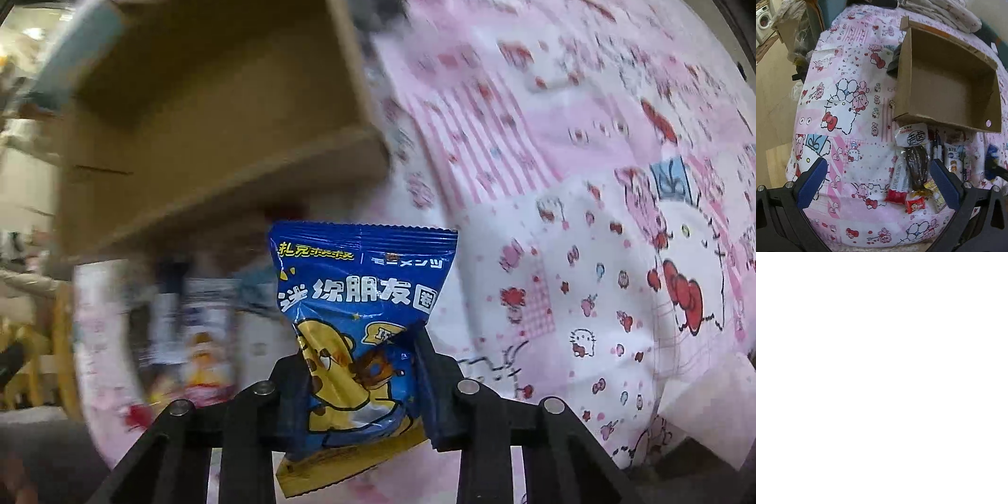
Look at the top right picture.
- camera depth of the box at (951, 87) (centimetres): 29
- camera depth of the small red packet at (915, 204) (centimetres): 19
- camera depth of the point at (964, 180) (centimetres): 23
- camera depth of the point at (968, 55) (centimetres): 20
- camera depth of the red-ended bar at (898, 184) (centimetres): 20
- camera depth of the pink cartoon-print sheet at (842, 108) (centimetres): 25
